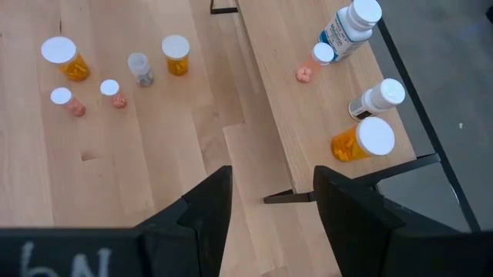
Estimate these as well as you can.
Straight-line range from the fingertips to the white cap at (375,137): 212 mm.
In the photo, the small bottle at (382,97) is found to the right of the gripper.
The gripper's remaining advance to be level with the small bottle at (382,97) is 206 mm.
